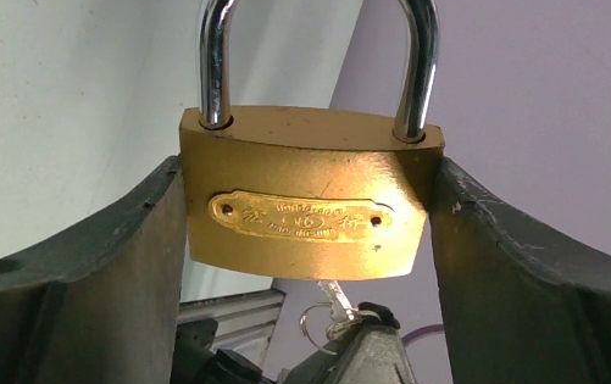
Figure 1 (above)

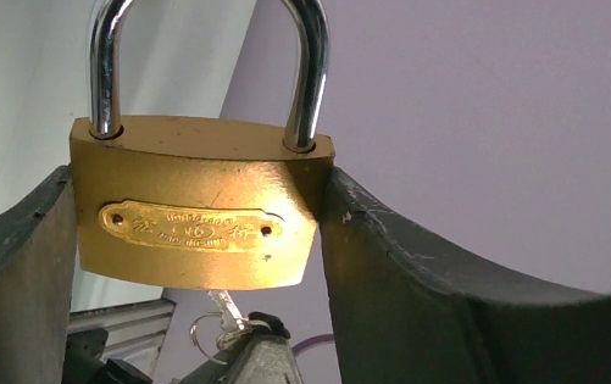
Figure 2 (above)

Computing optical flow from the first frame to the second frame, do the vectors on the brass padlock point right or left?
Left
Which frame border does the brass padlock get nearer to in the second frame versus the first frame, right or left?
Left
